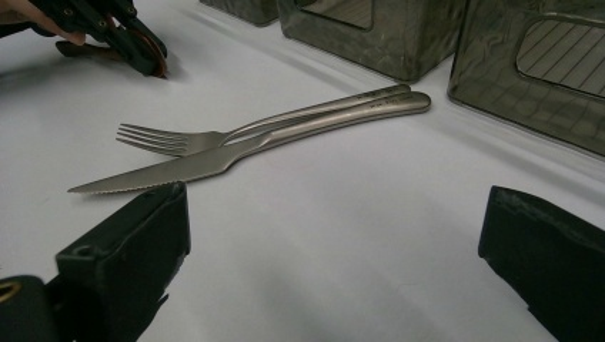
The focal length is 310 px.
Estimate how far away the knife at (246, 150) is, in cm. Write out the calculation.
Actual size ≈ 20.8 cm
Edges: (102, 193), (428, 98)
Size in the image = √((428 - 102)² + (193 - 98)²) = 340 px
Depth = focal length · actual size / size in the image = 310 · 20.8 / 340 = 19.0 cm
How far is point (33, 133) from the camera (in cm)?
25.2
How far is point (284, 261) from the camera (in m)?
0.143
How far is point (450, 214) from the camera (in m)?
0.145
